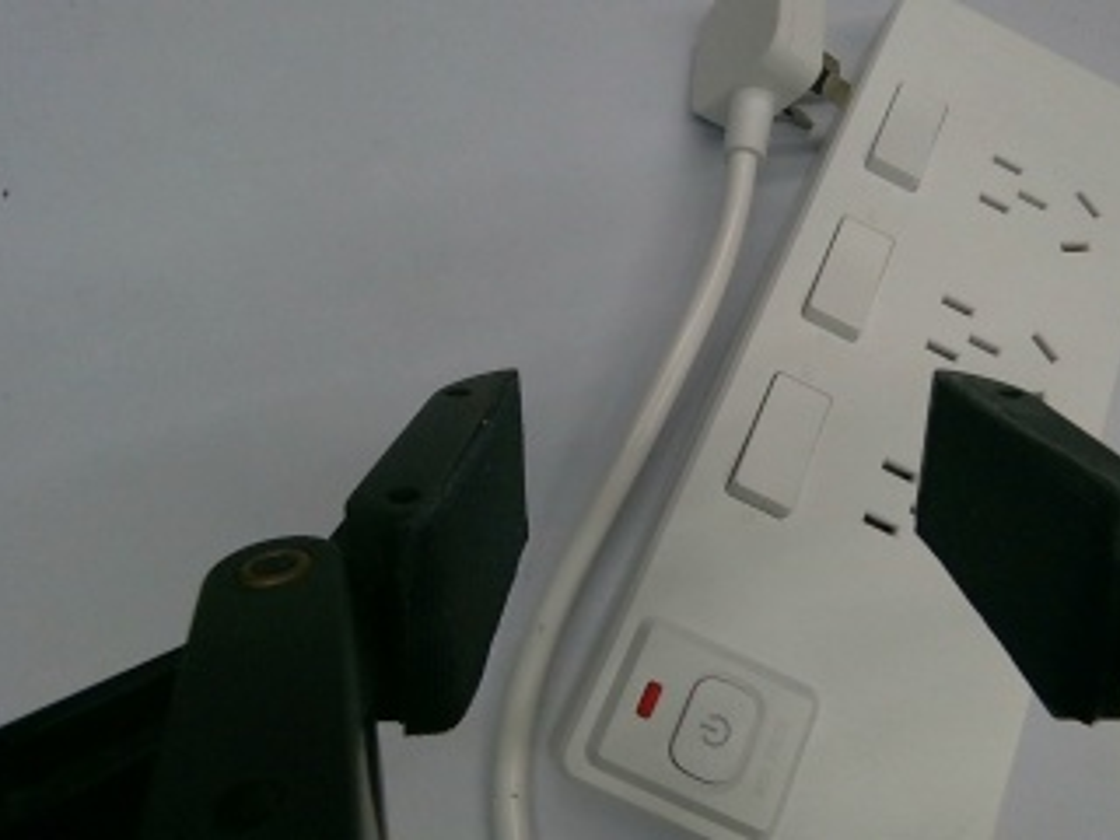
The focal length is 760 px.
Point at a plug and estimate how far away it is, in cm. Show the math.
Location: (761, 61)
Edge pixels: (694, 78), (841, 78)
Span in the image = 841 - 694 = 147 px
Physical span: about 3.8 cm
Depth = focal length * physical span / span in the image = 760 * 3.8 / 147 = 19.6 cm
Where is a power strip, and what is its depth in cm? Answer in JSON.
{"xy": [803, 705], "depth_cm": 14.6}
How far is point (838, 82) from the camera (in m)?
0.20
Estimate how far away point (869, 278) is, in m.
0.17
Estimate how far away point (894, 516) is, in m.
0.16
